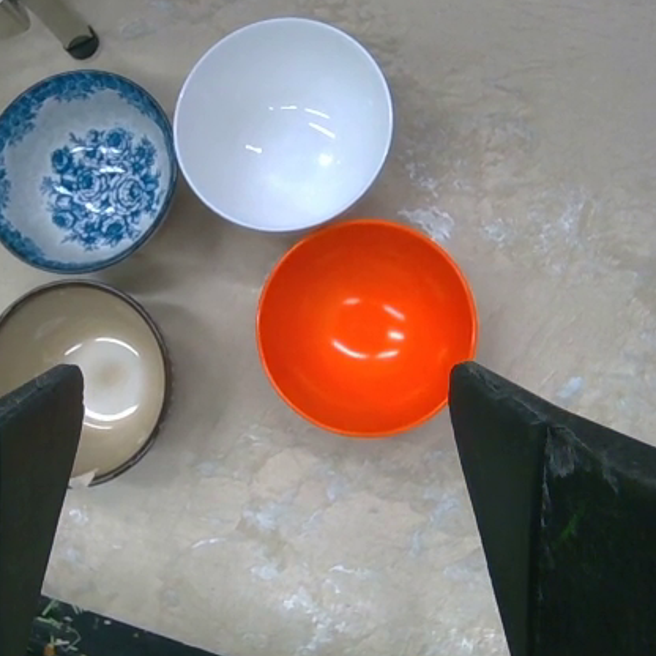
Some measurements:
The gap between the jaw tips and the beige bowl at (x=81, y=324) is about 25 centimetres.
The gripper's remaining advance to be level with the blue-and-white bowl at (x=78, y=174) is 24 centimetres.
Measured left/right from the fingertips, the orange bowl at (x=365, y=325) sits 6 centimetres right.
In this image, the depth of the orange bowl at (x=365, y=325) is roughly 36 centimetres.
In the photo, the blue-and-white bowl at (x=78, y=174) is found to the left of the gripper.
